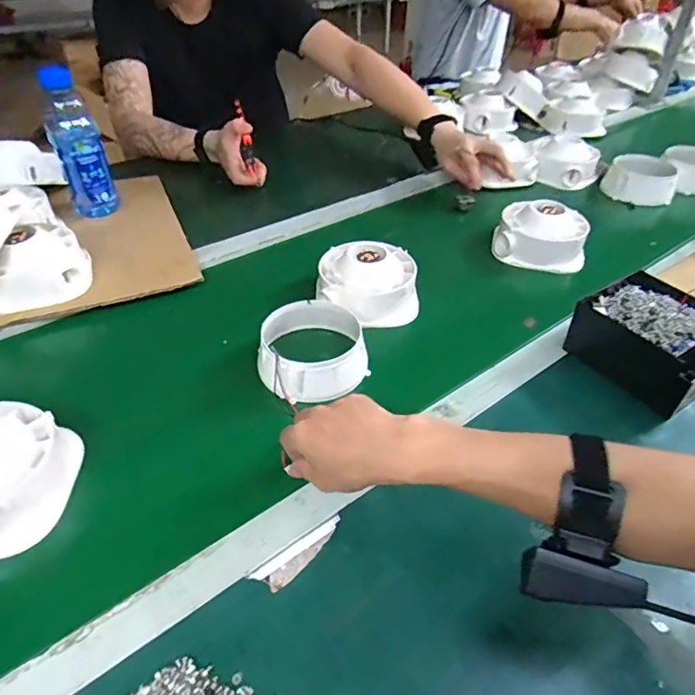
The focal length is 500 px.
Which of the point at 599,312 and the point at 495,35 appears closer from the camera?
the point at 599,312

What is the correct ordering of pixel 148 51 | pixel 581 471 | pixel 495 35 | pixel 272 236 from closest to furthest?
pixel 581 471
pixel 272 236
pixel 148 51
pixel 495 35

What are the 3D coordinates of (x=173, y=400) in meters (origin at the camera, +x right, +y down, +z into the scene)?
(-0.245, 0.074, 0.705)

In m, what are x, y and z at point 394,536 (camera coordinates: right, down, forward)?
(0.040, 0.160, 0.423)

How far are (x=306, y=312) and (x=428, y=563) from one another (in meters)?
0.294

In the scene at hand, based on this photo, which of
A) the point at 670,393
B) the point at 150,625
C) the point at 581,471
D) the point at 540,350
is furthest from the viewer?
the point at 540,350

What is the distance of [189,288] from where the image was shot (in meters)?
0.688

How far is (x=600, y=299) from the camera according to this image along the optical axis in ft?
1.926

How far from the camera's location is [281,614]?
0.379 m

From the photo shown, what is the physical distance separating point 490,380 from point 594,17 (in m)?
1.759

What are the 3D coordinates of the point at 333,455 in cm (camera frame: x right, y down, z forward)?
(-1.0, 8.1, 37.7)

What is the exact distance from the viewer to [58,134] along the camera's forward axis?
74.2 centimetres

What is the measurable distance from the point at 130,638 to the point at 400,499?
0.230 meters

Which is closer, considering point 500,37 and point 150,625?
point 150,625

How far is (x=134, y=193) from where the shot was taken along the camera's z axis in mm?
860

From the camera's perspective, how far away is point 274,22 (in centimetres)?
113.7

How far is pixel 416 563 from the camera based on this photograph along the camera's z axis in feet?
1.347

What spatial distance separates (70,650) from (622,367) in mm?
572

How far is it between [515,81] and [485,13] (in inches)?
28.29

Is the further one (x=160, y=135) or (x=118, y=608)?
(x=160, y=135)

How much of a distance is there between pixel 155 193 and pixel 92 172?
126 mm

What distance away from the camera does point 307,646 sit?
0.364 metres

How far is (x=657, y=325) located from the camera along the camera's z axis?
0.536 metres
